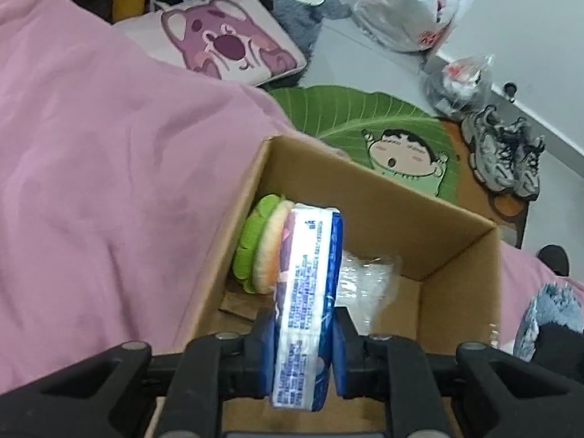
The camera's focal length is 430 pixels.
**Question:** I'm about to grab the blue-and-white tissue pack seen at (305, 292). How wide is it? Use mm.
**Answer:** 19 mm

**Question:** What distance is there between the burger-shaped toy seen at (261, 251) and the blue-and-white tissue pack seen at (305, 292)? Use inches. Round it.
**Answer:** 5 in

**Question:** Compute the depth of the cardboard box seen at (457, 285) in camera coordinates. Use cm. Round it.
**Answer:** 27 cm

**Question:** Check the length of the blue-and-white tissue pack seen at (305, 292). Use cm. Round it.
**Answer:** 7 cm

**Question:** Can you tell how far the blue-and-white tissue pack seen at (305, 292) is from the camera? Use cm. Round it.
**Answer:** 13 cm

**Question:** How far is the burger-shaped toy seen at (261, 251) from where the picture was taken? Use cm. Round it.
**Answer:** 25 cm

